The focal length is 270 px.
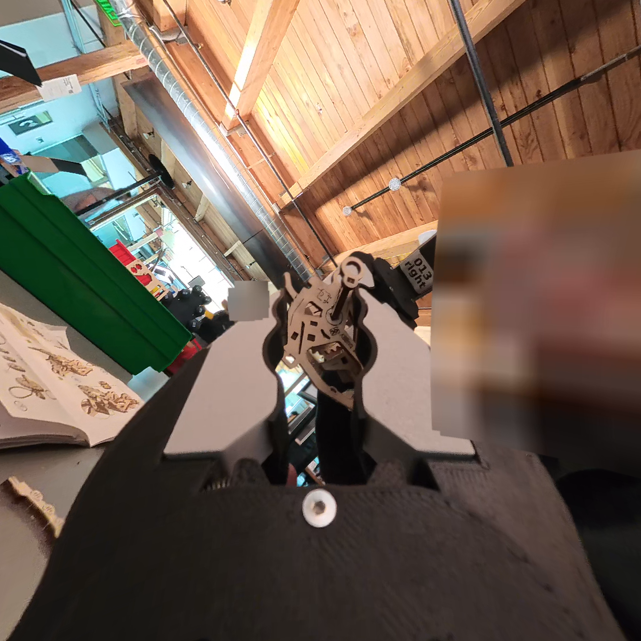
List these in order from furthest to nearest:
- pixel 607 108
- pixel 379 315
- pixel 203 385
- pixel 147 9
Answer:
pixel 147 9 → pixel 607 108 → pixel 379 315 → pixel 203 385

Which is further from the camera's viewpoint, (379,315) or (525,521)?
(379,315)

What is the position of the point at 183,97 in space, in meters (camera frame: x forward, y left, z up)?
(3.373, 1.703, 2.775)

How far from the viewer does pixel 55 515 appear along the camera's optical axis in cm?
12.3

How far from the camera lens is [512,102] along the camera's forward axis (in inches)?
77.96

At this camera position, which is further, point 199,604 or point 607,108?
point 607,108

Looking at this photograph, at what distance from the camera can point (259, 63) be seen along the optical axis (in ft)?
9.618

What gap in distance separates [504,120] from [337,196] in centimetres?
210.3

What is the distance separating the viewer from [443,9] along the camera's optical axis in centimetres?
189.2

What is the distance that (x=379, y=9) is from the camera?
2.125 m

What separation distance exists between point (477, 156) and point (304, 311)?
117.48 inches

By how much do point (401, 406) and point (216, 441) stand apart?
1.86 inches

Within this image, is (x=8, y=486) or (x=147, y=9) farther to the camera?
(x=147, y=9)

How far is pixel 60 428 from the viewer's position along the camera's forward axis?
0.152 m

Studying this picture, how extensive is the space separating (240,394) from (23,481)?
0.428ft

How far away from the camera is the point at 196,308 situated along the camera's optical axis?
5.973 feet

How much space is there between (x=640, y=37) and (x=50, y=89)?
16.988 ft

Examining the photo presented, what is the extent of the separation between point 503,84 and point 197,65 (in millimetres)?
3980

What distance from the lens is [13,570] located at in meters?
0.097

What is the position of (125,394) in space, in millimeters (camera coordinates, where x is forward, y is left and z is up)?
(266, 190, -72)

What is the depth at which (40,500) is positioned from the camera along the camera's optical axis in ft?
0.402

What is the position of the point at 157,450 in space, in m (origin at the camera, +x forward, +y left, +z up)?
(0.063, 0.037, -0.030)

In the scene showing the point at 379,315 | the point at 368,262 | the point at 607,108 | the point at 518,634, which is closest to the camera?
the point at 518,634
